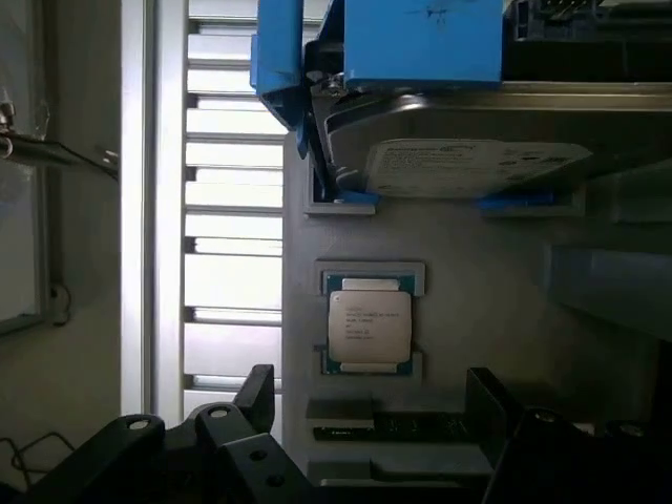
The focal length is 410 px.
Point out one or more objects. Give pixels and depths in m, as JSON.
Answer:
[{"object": "blue bracket", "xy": [420, 43], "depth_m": 0.067}, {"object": "upright silver hard drive", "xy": [473, 162], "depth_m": 0.124}, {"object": "cpu", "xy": [368, 327], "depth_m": 0.213}]

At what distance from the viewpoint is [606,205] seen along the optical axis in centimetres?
21.7

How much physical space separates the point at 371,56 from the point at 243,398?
0.310 ft

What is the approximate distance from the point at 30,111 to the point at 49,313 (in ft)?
1.581

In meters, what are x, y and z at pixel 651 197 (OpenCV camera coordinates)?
(0.151, -0.028, 0.195)

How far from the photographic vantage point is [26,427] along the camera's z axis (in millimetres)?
1114

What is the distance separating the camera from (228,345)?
23.7 centimetres

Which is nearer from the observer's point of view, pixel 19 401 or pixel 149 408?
pixel 149 408

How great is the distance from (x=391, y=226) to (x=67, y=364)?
3.887 ft

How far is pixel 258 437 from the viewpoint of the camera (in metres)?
0.086

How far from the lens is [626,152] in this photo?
0.109 m

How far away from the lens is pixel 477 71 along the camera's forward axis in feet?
0.217

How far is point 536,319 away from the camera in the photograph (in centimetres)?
22.2

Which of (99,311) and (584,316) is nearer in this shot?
(584,316)

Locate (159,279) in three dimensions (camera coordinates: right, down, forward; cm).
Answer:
(-10.1, 1.3, 23.7)

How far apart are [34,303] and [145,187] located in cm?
98.5

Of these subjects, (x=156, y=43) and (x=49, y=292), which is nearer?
(x=156, y=43)

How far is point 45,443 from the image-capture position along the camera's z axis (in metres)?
1.114
